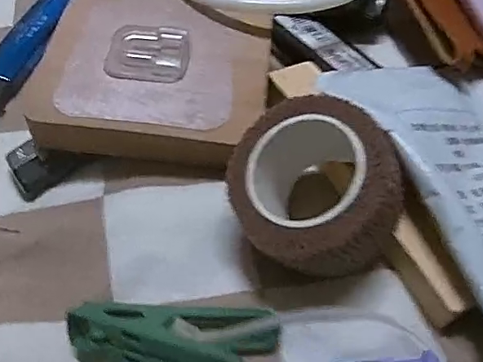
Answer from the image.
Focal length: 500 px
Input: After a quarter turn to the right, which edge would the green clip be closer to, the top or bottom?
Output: Top.
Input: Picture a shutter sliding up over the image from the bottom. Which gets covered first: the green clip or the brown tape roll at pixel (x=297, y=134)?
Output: The green clip.
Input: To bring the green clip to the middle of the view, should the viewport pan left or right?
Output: Left.
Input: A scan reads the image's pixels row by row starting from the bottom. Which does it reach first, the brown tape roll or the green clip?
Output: The green clip.
